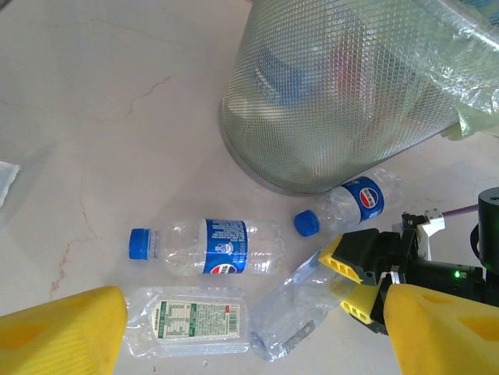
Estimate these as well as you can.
Along the camera's axes (x right, y up, z backward), how many millimetres is the blue label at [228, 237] from the gripper's fingertips in x, in y, and in z? Make each value positive if it lies on that axis's positive side of the fingertips.
=> -23, -15, -207
